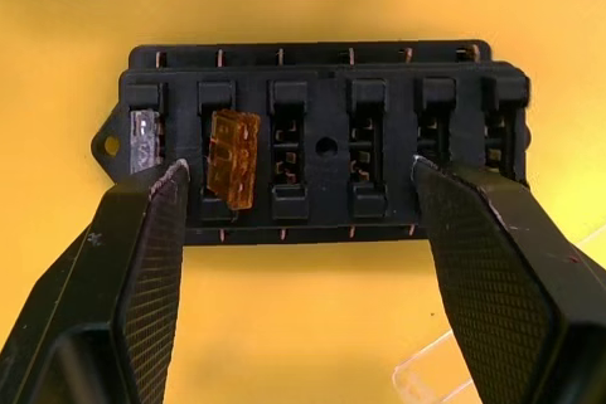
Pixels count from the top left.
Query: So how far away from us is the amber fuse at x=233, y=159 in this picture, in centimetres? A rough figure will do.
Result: about 10 centimetres
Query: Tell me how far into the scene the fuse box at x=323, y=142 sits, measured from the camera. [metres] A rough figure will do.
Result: about 0.10 metres
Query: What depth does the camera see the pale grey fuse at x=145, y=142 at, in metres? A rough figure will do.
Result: about 0.10 metres
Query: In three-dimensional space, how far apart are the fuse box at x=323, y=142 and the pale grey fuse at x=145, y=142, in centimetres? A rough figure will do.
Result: about 4 centimetres
